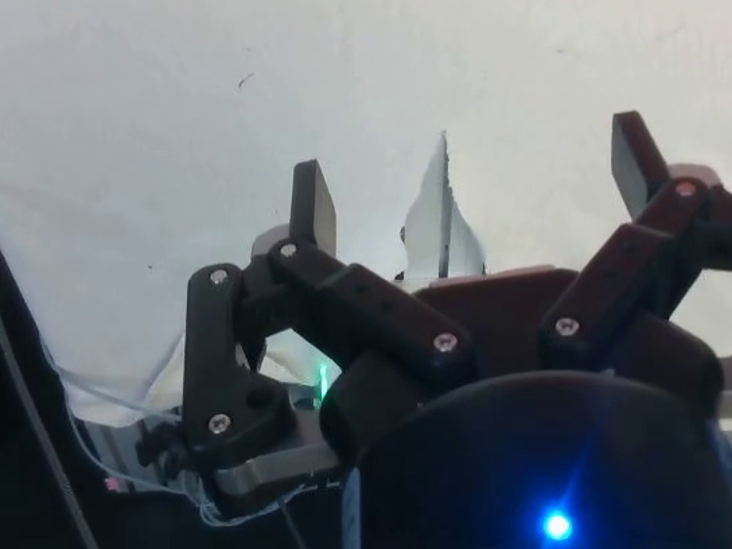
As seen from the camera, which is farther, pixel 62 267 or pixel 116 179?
pixel 62 267

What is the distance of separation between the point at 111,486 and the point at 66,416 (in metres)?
0.10

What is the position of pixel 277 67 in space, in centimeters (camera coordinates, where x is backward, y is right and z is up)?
(-58.5, -6.3, 14.8)

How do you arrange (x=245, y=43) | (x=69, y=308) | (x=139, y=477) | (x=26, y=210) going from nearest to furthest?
(x=245, y=43), (x=26, y=210), (x=69, y=308), (x=139, y=477)

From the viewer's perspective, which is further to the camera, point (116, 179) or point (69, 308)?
point (69, 308)

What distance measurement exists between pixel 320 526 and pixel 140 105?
22.97 inches

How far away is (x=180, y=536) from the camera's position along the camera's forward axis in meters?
0.98

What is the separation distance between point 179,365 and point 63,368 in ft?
0.39

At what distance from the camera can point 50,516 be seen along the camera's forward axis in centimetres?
101.2

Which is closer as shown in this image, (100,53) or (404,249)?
(100,53)

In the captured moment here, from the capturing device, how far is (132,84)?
592 mm

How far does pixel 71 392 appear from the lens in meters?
0.84

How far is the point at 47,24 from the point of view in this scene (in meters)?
0.56

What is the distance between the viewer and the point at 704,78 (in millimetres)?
602

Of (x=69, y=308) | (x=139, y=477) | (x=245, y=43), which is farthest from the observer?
(x=139, y=477)

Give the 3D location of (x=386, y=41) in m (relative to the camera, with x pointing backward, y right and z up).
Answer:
(-0.572, 0.015, 0.163)

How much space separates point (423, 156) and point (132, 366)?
14.81 inches

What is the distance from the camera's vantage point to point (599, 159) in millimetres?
651

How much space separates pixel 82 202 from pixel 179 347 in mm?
182

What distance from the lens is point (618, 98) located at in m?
0.61

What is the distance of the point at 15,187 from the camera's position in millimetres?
657

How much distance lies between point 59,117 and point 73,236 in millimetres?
120

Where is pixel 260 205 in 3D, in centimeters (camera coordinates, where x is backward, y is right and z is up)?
(-67.4, -8.7, 5.7)
